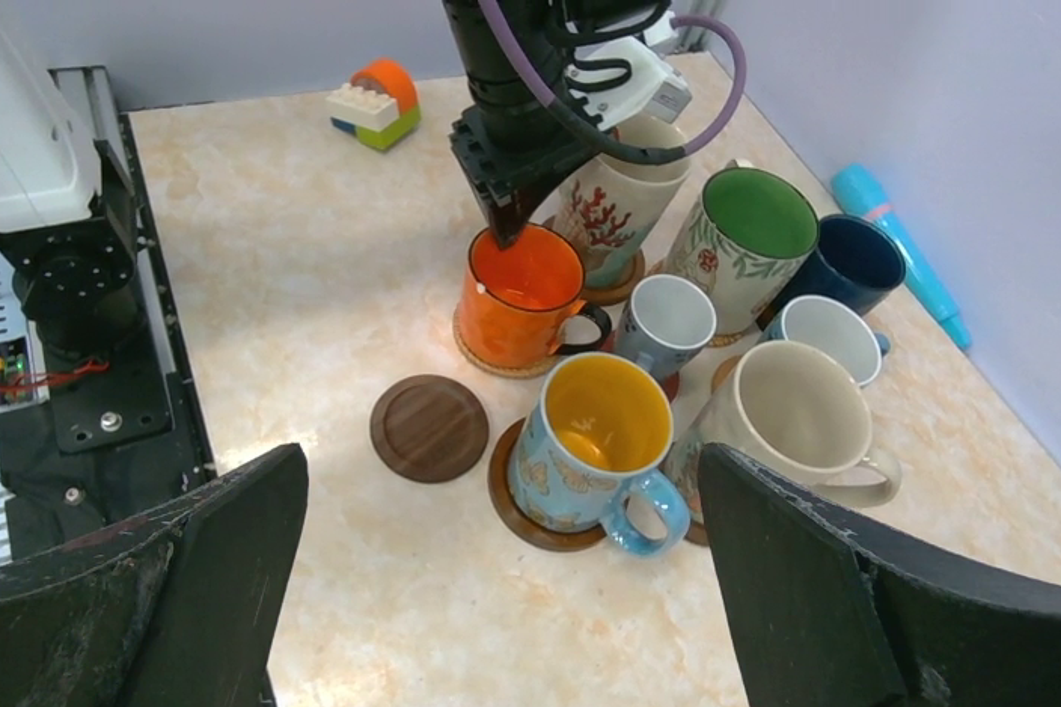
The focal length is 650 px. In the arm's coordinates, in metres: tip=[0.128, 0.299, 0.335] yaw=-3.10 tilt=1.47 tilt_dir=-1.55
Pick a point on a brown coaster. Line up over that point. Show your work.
Brown coaster: pixel (428, 421)
Spot straight below the gripper: (401, 680)
Offset right in the picture ≈ 0.003 m
Offset up in the picture ≈ 0.181 m
Picture right, in the arm's axes = (cos(yaw), sin(yaw)) = (cos(-3.10), sin(-3.10)) = (-0.999, -0.042)
Picture up, in the arm's axes = (-sin(yaw), cos(yaw)) = (0.042, -0.999)
Move = offset right · picture right + offset up · picture up = 0.003 · (-0.999, -0.042) + 0.181 · (0.042, -0.999) = (0.005, -0.181) m
New position = tip + move = (0.128, 0.299) + (0.005, -0.181) = (0.133, 0.118) m
Distance to move = √(0.005² + (-0.181)²) = 0.181 m
Lined up before the move (within 0.02 m)? 0.181 ≥ 0.02, so no
